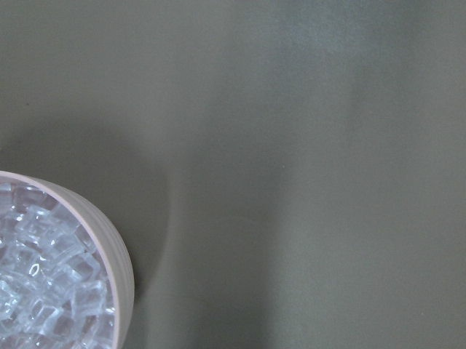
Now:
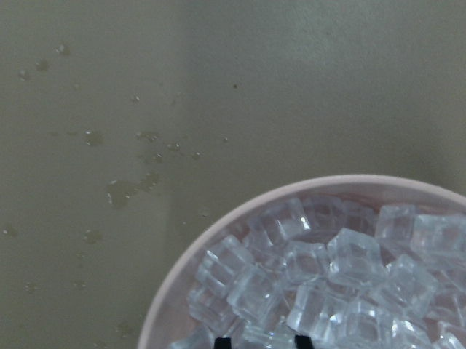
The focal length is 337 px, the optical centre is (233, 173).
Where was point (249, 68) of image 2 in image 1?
[37, 92]
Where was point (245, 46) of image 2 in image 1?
[35, 76]
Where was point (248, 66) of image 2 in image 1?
[36, 90]
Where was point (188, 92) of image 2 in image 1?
out of view
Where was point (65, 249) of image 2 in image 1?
out of view
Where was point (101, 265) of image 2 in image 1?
out of view
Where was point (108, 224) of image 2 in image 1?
out of view
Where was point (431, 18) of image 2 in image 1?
[156, 65]
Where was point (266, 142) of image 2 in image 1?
[44, 144]
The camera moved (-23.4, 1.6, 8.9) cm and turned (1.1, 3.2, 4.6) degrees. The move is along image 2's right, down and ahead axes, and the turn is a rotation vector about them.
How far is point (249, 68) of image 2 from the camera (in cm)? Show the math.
In image 1: (37, 92)
Lens distortion: small
With the camera's turn undone = (37, 92) rotated by (-1.1, -3.2, -4.6) degrees = (6, 113)
Parallax in x = 6 − 249 = -243 px
Pixels from centre = 6 − 233 = -227 px
Depth = (focal length × move right − pixels from centre × move ahead) / parallax = (337 × (-23.4) − (-227) × 8.9) / (-243) = (-7885.8 − (-2020.3)) / (-243) = -5865.5 / (-243) = 24.1 cm
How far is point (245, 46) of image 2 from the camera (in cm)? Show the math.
In image 1: (35, 76)
Lens distortion: small
With the camera's turn undone = (35, 76) rotated by (-1.1, -3.2, -4.6) degrees = (3, 97)
Parallax in x = 3 − 245 = -242 px
Pixels from centre = 3 − 233 = -230 px
Depth = (focal length × move right − pixels from centre × move ahead) / parallax = (337 × (-23.4) − (-230) × 8.9) / (-242) = (-7885.8 − (-2047)) / (-242) = -5838.8 / (-242) = 24.1 cm
